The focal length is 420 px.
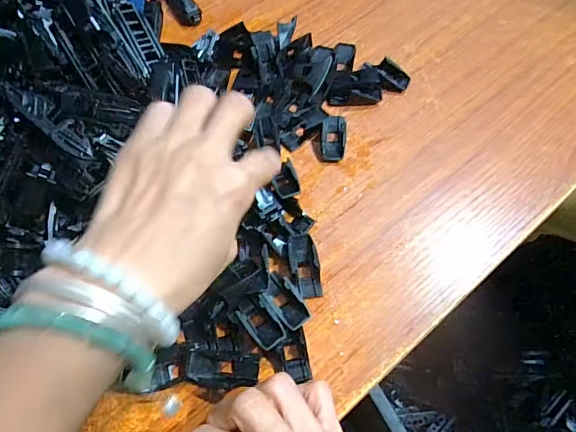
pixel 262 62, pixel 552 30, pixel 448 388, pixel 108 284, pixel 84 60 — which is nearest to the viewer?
pixel 108 284

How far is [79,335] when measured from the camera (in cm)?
15.5

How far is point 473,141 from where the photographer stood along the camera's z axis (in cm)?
32.3

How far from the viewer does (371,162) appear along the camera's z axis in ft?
1.032

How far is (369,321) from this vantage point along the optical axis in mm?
262

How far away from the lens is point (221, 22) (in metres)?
0.385

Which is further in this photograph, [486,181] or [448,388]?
[448,388]

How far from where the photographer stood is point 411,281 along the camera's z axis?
27.3 cm

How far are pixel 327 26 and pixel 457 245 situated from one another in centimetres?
23.1

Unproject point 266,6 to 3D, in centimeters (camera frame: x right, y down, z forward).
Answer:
(-2.0, -19.7, 39.5)

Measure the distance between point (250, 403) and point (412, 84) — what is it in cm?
27.8

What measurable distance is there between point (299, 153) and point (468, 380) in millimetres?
471

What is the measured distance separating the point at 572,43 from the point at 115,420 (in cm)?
46.2

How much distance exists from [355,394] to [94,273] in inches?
6.35

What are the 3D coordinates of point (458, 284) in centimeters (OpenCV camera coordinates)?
(11.0, 4.4, 27.1)

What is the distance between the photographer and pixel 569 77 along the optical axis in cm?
35.5

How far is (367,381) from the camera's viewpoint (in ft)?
0.806

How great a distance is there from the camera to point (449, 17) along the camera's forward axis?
38.7cm

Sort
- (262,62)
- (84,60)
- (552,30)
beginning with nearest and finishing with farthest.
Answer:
(84,60) → (262,62) → (552,30)

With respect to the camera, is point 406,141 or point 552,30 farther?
point 552,30

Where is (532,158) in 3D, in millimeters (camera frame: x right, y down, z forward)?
(185, -43, 316)

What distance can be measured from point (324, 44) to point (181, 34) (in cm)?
13.1
